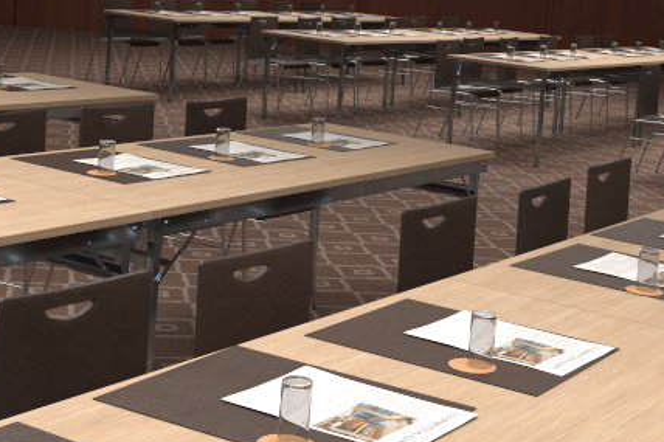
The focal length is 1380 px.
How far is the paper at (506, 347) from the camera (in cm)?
313.5
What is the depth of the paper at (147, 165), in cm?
501.1
